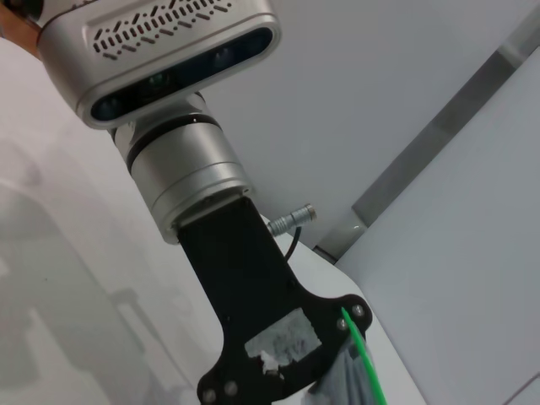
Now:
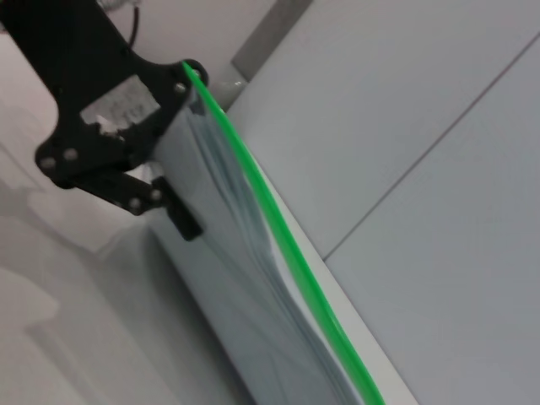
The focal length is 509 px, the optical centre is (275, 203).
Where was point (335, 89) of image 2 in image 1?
[464, 245]
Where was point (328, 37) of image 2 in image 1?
[454, 190]
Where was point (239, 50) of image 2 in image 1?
[359, 197]
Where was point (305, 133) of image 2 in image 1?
[432, 290]
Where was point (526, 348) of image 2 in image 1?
out of view
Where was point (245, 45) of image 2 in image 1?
[365, 193]
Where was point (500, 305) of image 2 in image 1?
out of view
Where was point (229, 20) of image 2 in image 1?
[352, 171]
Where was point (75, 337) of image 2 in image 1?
out of view
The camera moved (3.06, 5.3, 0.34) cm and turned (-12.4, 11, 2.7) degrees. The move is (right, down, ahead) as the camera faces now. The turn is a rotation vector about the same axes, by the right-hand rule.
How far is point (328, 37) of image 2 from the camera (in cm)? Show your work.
In image 1: (454, 190)
Lens distortion: small
With the camera's turn undone = (454, 190) rotated by (12.4, -11, -2.7) degrees = (350, 74)
Disparity in y = 74 - 37 = 37 px
Pixels from centre = 74 - 203 = -129 px
Depth = (focal length × move down - pixels from centre × move ahead) / disparity = (509 × 5.3 - (-129) × 0.34) / 37 = (2697.7 - (-43.86)) / 37 = 2741.56 / 37 = 74.1 cm
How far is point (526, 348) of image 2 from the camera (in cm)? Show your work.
In image 1: out of view, so can't triangulate
Depth by eye ≈ 41.1 cm
